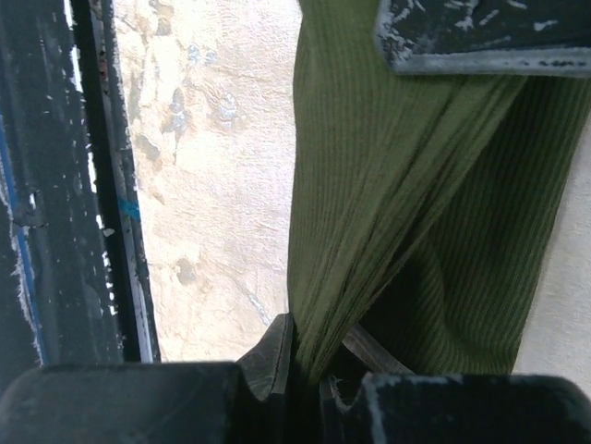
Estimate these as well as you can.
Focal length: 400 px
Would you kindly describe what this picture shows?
A dark gripper is pinching a piece of dark green ribbed cloth above a worn, pale surface, with a scuffed dark edge on the left and the corner of a scratched dark object at the top right.
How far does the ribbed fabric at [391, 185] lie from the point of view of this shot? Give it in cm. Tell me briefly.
It's 9.7 cm away.
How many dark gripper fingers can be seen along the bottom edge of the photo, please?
There are two dark gripper fingers along the bottom edge.
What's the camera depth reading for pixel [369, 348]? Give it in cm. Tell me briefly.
About 11.1 cm.
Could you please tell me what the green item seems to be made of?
It seems to be made of soft, ribbed fabric.
